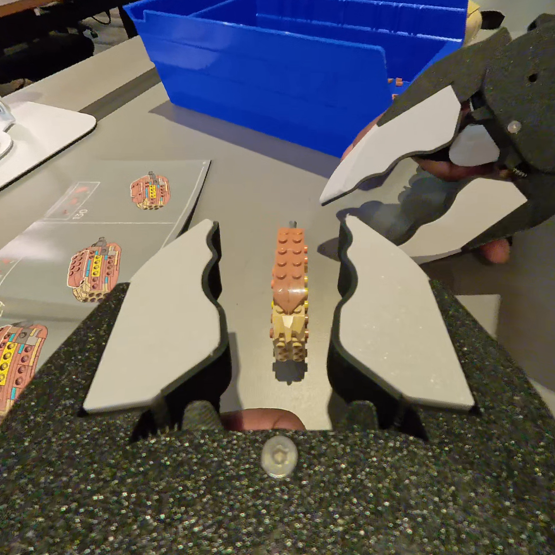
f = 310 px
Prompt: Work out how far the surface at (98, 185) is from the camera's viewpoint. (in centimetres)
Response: roughly 28.4 centimetres

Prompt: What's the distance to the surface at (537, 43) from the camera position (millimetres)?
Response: roughly 133 millimetres

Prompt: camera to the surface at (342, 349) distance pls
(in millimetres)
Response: roughly 74 millimetres

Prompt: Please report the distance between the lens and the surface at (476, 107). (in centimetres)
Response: roughly 16.0 centimetres

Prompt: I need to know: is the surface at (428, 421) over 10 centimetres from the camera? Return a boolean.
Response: false

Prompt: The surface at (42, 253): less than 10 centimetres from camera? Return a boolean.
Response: false

